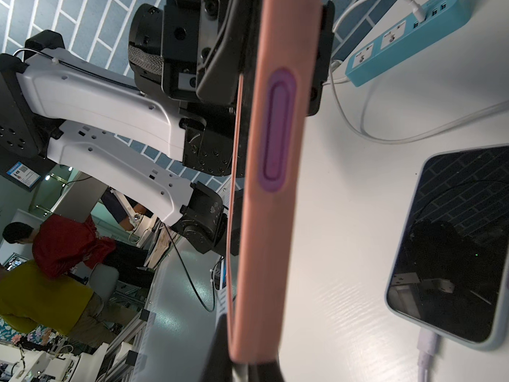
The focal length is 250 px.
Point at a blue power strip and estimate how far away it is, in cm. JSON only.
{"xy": [411, 35], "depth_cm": 33.2}
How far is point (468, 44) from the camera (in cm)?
28.4
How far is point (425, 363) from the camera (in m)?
0.18
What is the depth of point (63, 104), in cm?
29.8
